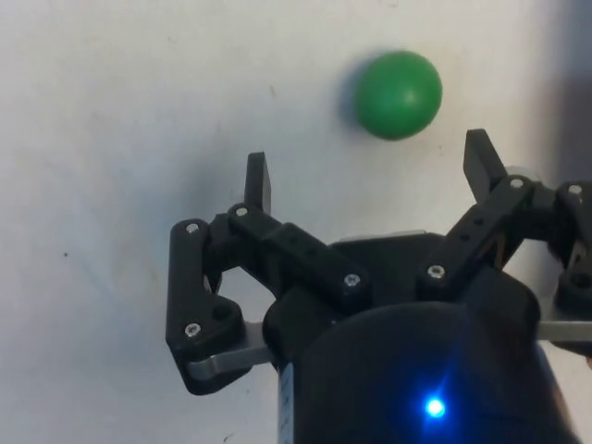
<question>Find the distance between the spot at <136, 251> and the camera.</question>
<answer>Approximately 358 millimetres</answer>
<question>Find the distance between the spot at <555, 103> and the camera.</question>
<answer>Approximately 315 millimetres</answer>
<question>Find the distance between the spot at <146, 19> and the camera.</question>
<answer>Approximately 274 millimetres</answer>
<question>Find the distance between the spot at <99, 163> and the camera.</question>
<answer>Approximately 319 millimetres</answer>
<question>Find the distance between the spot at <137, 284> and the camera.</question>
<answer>Approximately 374 millimetres</answer>
